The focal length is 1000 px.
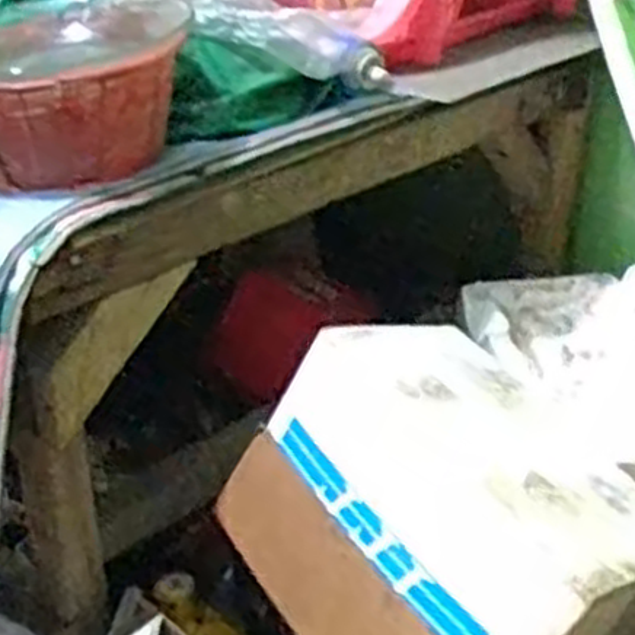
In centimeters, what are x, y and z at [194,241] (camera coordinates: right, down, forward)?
(-9.3, -5.8, 75.6)

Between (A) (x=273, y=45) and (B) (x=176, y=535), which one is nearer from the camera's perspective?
(A) (x=273, y=45)

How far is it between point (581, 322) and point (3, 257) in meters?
0.66

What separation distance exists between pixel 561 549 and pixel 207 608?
1.243ft

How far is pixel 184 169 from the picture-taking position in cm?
73.9

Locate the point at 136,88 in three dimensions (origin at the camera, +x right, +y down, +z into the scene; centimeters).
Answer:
(-12.5, -15.9, 67.6)

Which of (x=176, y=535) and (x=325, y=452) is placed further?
(x=176, y=535)

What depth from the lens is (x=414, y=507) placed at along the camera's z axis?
0.73m

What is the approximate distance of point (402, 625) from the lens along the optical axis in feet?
2.39

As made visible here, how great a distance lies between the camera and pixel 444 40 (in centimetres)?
96.1

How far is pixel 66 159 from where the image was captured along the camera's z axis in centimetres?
70.7

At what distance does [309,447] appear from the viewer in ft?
2.60

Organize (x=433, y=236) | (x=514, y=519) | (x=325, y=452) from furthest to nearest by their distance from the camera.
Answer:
1. (x=433, y=236)
2. (x=325, y=452)
3. (x=514, y=519)

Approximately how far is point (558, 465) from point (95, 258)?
37.2 centimetres

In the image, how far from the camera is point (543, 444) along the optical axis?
799mm

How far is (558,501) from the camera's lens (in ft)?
2.40

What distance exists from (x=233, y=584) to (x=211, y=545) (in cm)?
4.4

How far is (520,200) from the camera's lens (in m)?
1.10

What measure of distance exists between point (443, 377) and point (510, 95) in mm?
315

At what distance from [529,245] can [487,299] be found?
0.12 metres

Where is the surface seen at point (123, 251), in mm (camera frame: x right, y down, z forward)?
(-139, -47, 708)

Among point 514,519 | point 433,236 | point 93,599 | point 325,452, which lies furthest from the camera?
point 433,236

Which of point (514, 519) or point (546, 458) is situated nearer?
point (514, 519)
